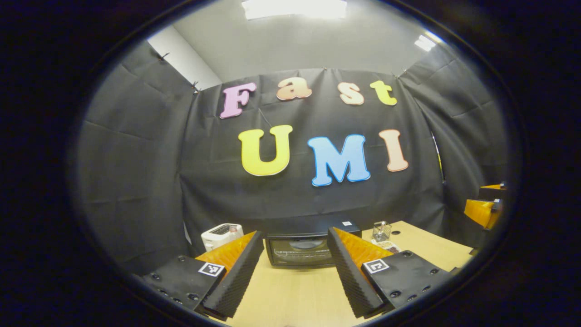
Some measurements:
**how far away is the surface at [273, 247] from the surface at [405, 216]
(Unit: millimetres) Format: JSON**
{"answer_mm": 876}

**If I'm looking through this camera, how far away is the surface at [273, 247]? (Unit: millimetres) Format: JSON**
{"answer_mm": 469}

**Out of the surface at [193, 198] and the surface at [350, 265], which is closer in? Format: JSON**
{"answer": "surface at [350, 265]"}

**What depth would a depth sensor at the camera report for the surface at [222, 80]? (Unit: millimetres) Format: JSON**
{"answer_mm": 2246}

**How far is it from the surface at [193, 198] over to the surface at [375, 186]? (Unit: millimetres) Format: JSON**
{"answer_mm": 1225}

**What depth would a depth sensor at the camera report for the surface at [281, 161]? (Unit: millimetres) Format: JSON**
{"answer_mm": 854}

**how far apart the surface at [222, 80] and the surface at [350, 265]
(Unit: millimetres) Format: JSON**
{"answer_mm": 3336}

**How far is the surface at [405, 216] from me, looking through this camera? (Unit: millimetres) Format: JSON**
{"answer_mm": 702}

